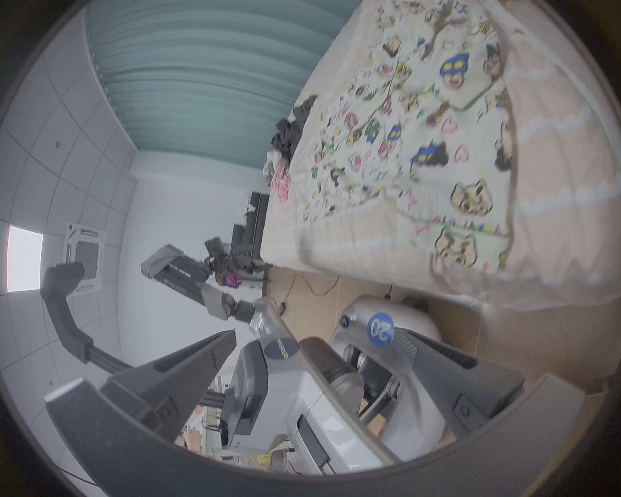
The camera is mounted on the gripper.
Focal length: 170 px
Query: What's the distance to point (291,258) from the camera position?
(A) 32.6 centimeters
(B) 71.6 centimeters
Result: (B)
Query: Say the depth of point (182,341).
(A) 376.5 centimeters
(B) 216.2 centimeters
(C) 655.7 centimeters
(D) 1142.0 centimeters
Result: (B)
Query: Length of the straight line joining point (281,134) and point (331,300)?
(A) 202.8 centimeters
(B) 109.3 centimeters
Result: (B)
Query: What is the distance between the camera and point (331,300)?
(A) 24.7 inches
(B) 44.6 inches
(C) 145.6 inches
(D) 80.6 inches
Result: (B)
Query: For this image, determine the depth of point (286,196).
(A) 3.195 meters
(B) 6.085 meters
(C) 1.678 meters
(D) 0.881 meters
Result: (D)
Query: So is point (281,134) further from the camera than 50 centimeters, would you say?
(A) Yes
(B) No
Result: (A)
